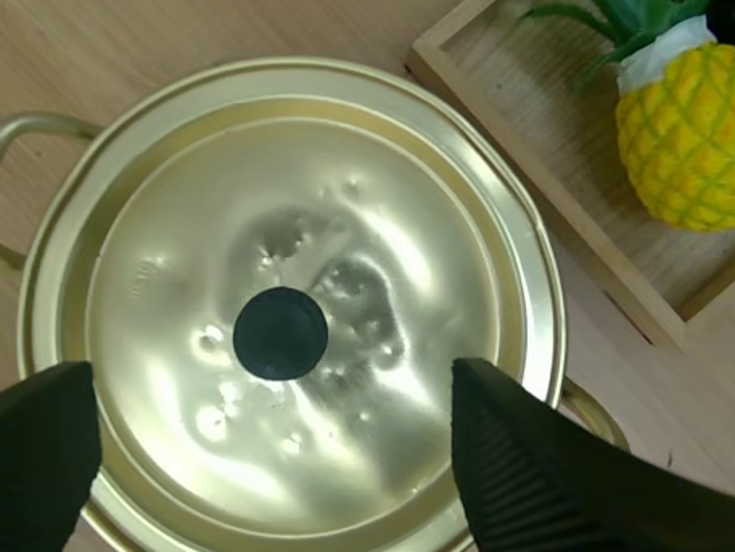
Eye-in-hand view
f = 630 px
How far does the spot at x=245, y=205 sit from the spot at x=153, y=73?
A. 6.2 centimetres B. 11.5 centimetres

B

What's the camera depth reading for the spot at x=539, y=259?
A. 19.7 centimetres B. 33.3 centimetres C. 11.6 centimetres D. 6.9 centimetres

A

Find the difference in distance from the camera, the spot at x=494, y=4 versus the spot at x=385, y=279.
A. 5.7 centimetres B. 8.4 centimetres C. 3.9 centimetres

A

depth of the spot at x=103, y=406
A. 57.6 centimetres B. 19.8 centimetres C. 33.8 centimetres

B

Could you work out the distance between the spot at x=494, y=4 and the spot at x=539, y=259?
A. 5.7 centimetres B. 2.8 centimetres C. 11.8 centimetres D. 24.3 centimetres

C

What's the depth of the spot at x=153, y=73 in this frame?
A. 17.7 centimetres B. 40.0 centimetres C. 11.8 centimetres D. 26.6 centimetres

D

